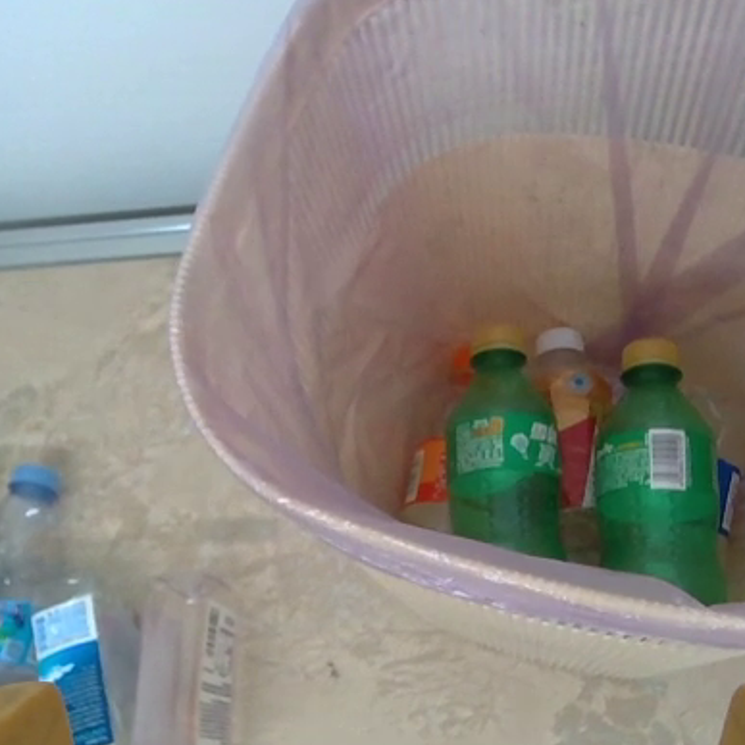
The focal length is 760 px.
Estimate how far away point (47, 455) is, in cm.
56.5
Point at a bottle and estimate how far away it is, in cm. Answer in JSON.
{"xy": [655, 445], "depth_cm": 37.4}
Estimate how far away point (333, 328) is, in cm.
34.0
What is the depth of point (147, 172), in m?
0.683
